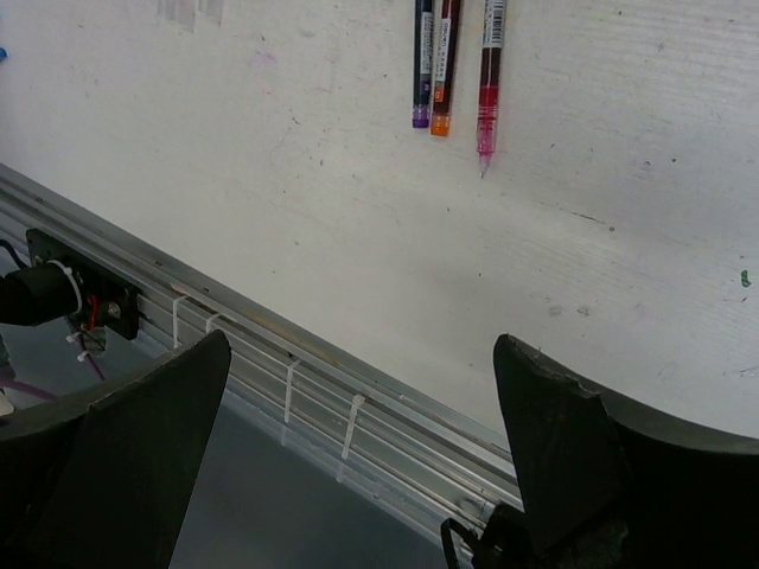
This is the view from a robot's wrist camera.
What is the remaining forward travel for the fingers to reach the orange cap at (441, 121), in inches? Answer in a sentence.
Counting only the direction the gripper points, the orange cap at (441, 121) is ahead of the jaw tips by 6.0 in.
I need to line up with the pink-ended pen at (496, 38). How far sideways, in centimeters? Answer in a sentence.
The side-to-side move that centers the gripper on the pink-ended pen at (496, 38) is 6.3 cm to the right.
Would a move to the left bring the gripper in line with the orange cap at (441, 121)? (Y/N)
N.
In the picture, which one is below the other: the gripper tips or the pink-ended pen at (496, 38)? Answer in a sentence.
In the picture, the gripper tips are below the pink-ended pen at (496, 38).
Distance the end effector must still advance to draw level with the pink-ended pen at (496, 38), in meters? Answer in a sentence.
For the fingertips to be even with the pink-ended pen at (496, 38), the arm must advance 0.160 m.
